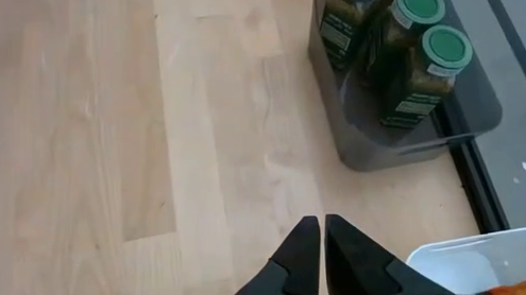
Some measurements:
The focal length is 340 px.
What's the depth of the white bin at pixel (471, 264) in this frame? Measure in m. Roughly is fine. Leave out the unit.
0.33
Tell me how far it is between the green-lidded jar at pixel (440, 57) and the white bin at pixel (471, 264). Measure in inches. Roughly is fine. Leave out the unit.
8
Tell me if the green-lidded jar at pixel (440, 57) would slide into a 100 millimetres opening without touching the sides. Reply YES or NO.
YES
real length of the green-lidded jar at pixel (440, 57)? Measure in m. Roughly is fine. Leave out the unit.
0.11
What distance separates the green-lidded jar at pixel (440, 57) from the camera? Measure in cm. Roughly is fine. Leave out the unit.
28
